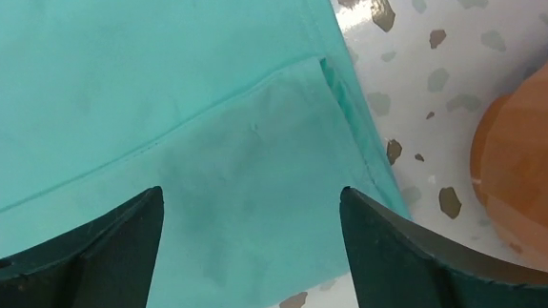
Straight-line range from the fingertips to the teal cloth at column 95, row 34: 14 cm.
